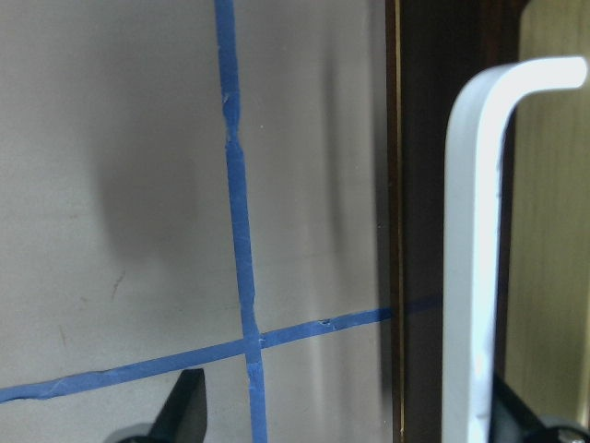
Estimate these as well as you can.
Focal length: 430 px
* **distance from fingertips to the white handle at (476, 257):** 3in
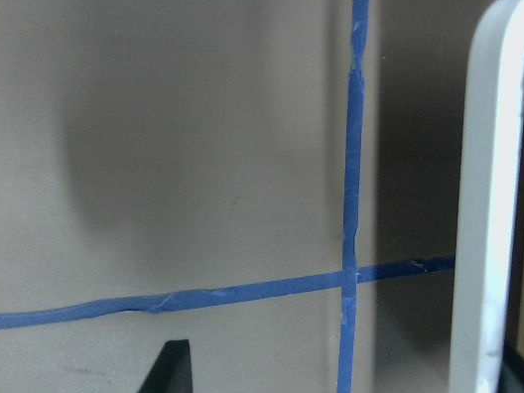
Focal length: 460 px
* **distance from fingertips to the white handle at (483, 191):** 3in
